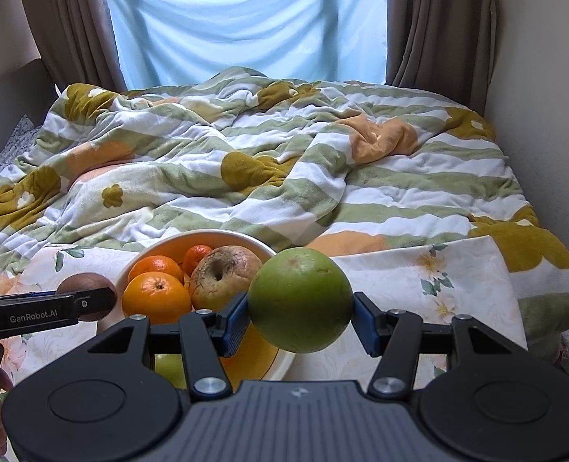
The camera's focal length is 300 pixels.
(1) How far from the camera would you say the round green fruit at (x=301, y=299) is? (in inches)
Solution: I'd estimate 4.6 in.
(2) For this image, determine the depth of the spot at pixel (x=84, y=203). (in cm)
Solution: I'd say 65.5 cm.
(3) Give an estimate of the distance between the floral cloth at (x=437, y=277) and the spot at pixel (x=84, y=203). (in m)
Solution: They're about 0.775 m apart.
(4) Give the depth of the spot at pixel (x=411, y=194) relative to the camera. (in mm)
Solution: Close to 638 mm.
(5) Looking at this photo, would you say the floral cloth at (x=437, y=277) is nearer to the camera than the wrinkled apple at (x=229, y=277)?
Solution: No.
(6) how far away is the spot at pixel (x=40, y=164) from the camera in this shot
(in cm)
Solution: Looks like 79.6 cm.
